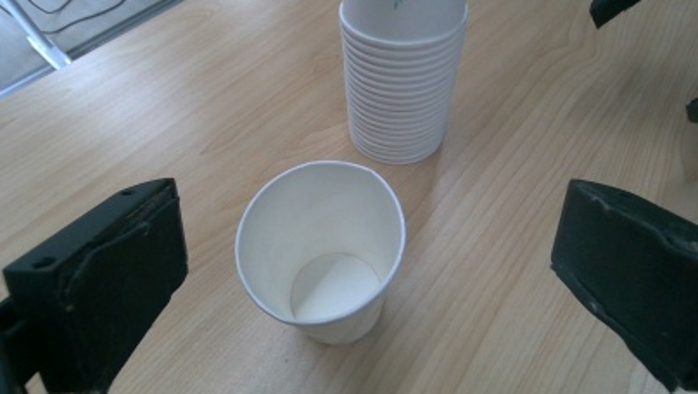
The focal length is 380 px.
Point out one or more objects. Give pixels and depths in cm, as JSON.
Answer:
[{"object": "cup", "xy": [323, 249], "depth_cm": 23.1}]

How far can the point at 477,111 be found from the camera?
0.30 metres

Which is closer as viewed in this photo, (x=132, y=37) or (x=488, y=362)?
(x=488, y=362)

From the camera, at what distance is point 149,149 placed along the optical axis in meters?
0.30

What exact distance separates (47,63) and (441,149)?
1.64 m

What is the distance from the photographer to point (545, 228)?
0.24 metres

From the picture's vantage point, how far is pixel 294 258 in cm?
21.7

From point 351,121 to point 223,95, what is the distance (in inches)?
5.16

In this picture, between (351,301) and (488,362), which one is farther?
(351,301)

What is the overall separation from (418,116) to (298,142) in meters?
0.10

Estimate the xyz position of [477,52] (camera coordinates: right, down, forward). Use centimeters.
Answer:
(11.7, -13.1, 34.0)

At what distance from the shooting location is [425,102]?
228mm

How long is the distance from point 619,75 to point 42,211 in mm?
465

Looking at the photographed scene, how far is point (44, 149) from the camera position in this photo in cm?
30.4

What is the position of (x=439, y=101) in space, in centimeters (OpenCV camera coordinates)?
(5.6, -6.0, 23.3)

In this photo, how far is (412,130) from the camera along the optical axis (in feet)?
0.80

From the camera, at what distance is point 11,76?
1.30 meters

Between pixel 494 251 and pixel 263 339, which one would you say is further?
pixel 494 251
